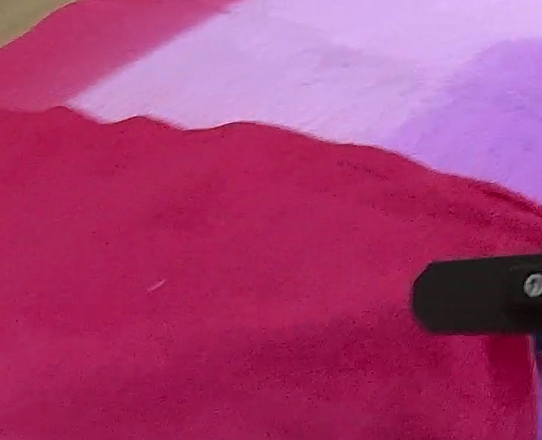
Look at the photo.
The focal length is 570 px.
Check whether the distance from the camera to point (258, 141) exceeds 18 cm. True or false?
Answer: true
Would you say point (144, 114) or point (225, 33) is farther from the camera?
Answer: I think point (225, 33).
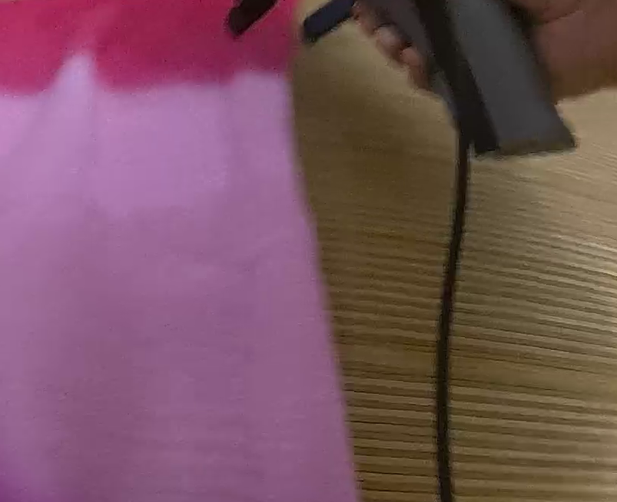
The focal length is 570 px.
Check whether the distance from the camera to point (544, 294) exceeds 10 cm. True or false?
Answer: true
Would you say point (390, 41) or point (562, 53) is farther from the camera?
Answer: I think point (390, 41).
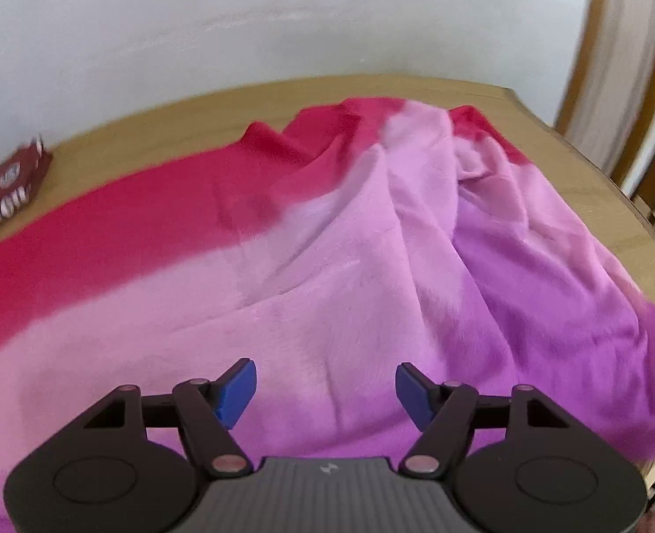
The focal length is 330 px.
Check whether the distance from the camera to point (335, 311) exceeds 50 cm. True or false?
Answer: false
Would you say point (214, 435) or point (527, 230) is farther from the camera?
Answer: I think point (527, 230).
